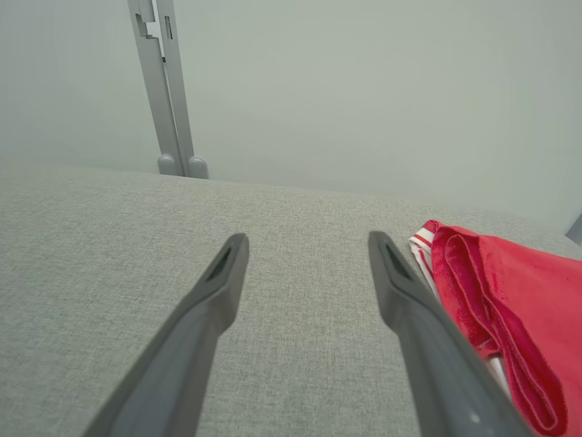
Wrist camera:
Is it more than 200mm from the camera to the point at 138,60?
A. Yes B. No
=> A. Yes
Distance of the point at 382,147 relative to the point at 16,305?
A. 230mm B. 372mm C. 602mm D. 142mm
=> C. 602mm
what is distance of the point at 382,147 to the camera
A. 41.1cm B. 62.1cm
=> B. 62.1cm
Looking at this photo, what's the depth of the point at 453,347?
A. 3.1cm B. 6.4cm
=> B. 6.4cm
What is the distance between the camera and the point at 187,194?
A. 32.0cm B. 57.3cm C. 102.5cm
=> A. 32.0cm
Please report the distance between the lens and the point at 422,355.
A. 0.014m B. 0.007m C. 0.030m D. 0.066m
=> D. 0.066m
